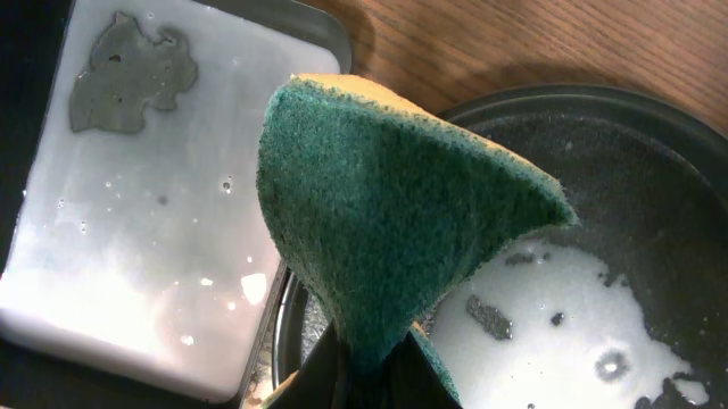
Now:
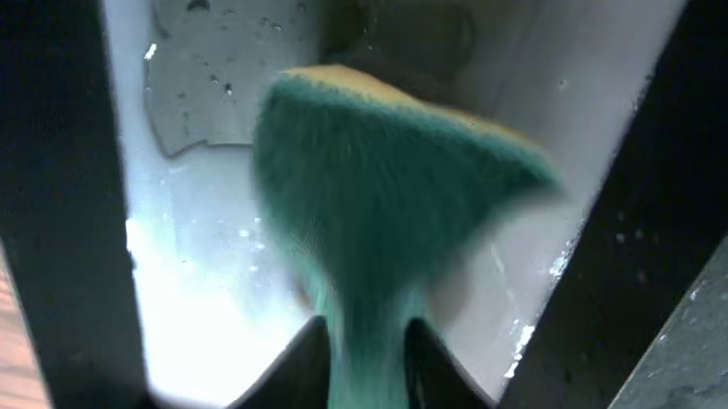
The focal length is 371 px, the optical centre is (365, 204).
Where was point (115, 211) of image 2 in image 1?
[26, 158]
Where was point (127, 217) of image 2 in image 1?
[33, 165]
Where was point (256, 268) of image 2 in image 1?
[111, 211]
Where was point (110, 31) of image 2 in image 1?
[62, 61]
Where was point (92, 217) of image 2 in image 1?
[10, 154]
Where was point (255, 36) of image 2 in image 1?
[141, 78]
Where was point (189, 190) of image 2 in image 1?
[81, 153]
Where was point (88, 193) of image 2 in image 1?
[13, 139]
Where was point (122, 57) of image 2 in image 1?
[64, 74]
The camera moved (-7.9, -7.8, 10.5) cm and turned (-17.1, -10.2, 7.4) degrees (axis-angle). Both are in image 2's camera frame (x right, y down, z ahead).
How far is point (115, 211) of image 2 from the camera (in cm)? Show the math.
Same point in image 1: (26, 158)
Lens distortion: small
With the camera's turn undone = (26, 158) rotated by (17.1, 10.2, -7.4) degrees = (106, 91)
Disparity in y = 91 - 211 = -120 px
Pixels from centre = 91 - 204 = -113 px
Depth = (focal length * move down - pixels from centre * move ahead) / disparity = (371 * (-7.8) - (-113) * 10.5) / (-120) = (-2893.8 - (-1186.5)) / (-120) = -1707.3 / (-120) = 14.2 cm
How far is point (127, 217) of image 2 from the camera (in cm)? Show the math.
Same point in image 1: (33, 165)
Lens distortion: small
With the camera's turn undone = (33, 165) rotated by (17.1, 10.2, -7.4) degrees = (113, 97)
Disparity in y = 97 - 217 = -120 px
Pixels from centre = 97 - 204 = -107 px
Depth = (focal length * move down - pixels from centre * move ahead) / disparity = (371 * (-7.8) - (-107) * 10.5) / (-120) = (-2893.8 - (-1123.5)) / (-120) = -1770.3 / (-120) = 14.8 cm
